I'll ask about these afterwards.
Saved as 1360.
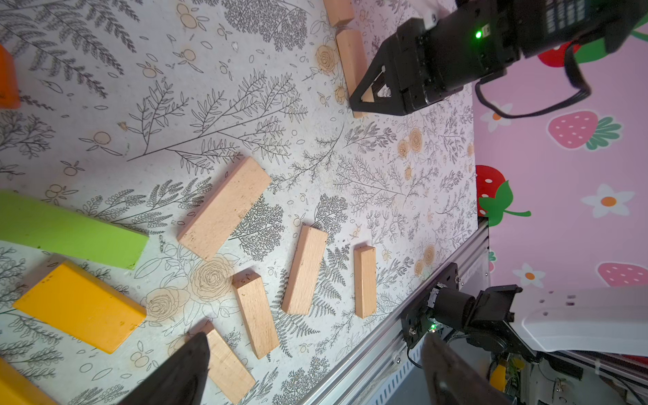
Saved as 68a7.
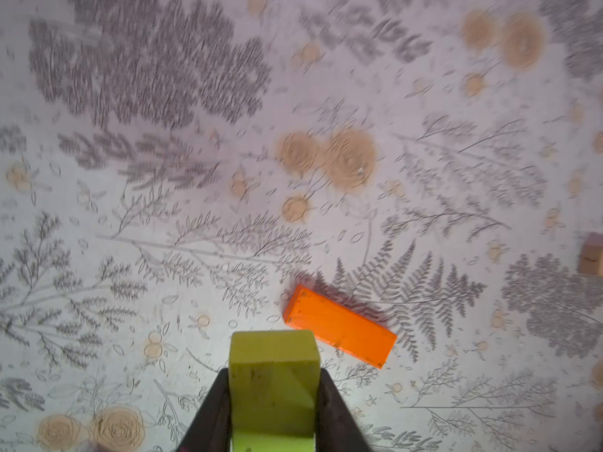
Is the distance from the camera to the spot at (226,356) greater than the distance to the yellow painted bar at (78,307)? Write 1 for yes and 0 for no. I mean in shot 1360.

1

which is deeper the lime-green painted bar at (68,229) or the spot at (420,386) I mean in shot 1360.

the spot at (420,386)

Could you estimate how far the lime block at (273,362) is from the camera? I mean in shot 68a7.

about 72mm

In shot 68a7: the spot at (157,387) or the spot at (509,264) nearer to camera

the spot at (157,387)

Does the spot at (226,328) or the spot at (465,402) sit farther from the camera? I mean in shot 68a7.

the spot at (465,402)

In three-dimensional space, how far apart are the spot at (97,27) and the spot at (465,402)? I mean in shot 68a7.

about 397mm

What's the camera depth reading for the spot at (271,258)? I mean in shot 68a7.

about 190mm

